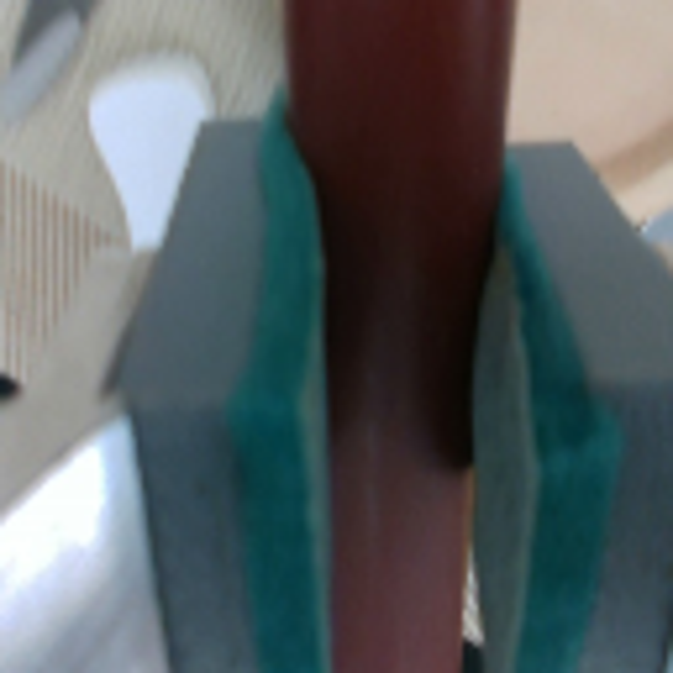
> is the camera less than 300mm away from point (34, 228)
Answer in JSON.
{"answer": true}
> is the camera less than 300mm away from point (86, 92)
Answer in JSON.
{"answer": true}
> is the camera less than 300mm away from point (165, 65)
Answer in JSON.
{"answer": true}
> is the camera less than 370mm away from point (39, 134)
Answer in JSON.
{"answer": true}
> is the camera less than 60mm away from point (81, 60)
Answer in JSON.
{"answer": false}
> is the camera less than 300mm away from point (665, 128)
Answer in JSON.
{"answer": true}
